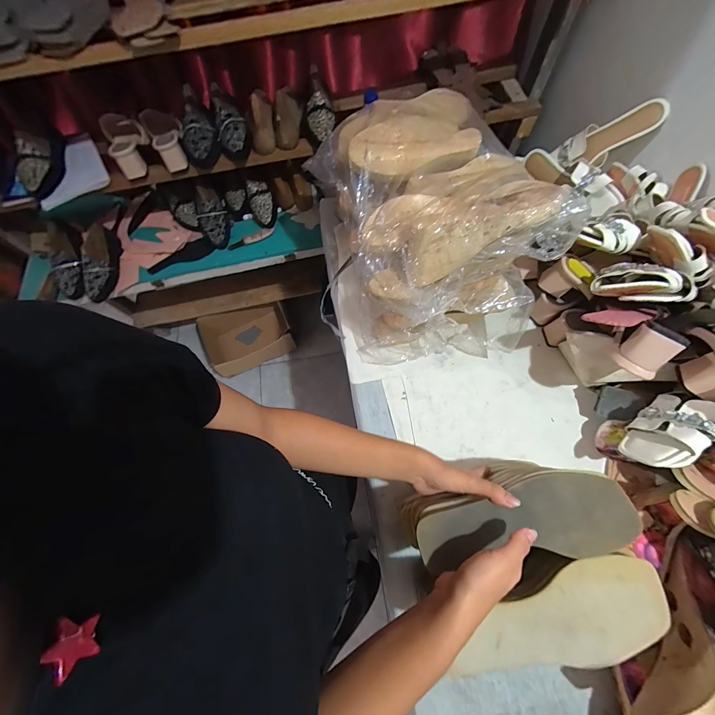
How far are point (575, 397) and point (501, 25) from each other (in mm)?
1051

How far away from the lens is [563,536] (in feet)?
1.112

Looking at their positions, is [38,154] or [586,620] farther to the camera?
[38,154]

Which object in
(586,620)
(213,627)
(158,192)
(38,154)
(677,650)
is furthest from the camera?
(158,192)

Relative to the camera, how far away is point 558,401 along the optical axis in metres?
0.571

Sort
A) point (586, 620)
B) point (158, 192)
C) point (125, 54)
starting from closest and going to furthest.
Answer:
point (586, 620) < point (125, 54) < point (158, 192)

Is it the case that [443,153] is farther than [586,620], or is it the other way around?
[443,153]

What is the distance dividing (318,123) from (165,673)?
3.247 feet

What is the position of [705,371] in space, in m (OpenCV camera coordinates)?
(0.466, 0.018, 0.413)

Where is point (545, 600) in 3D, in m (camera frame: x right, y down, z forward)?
(0.196, 0.255, 0.322)

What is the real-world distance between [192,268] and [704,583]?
3.991 ft

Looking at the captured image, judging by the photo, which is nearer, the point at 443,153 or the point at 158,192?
the point at 443,153

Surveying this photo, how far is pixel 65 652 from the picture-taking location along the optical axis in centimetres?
11.5

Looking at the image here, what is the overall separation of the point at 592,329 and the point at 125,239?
1.306 metres

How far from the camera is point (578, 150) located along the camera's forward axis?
0.685m

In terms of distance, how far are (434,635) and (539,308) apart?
22.30 inches

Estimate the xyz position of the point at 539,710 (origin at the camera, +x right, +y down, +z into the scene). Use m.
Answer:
(0.245, 0.474, 0.414)

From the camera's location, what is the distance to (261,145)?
781 mm

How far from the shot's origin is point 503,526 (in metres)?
0.342

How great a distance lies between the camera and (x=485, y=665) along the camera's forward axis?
30.4 cm

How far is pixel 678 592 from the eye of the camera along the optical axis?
1.281 feet

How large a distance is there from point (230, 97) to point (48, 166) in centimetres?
48.7

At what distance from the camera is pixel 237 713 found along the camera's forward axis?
0.751 ft
